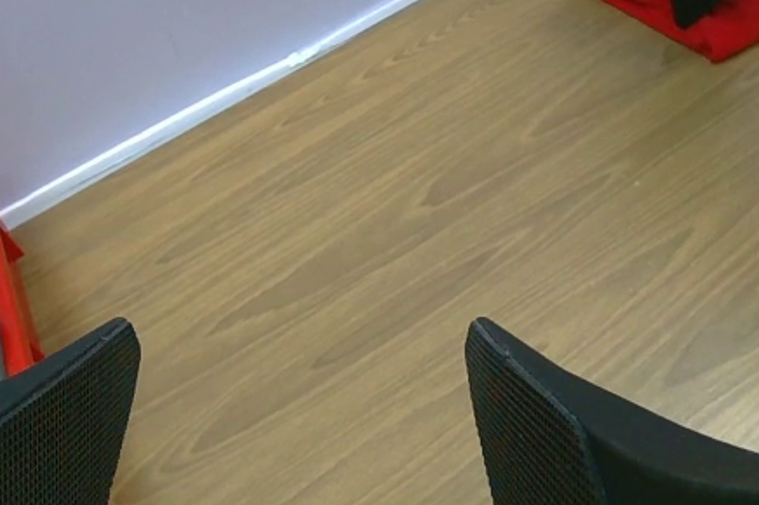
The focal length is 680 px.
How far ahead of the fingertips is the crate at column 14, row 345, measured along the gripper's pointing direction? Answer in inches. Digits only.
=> 5.8
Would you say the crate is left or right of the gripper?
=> left
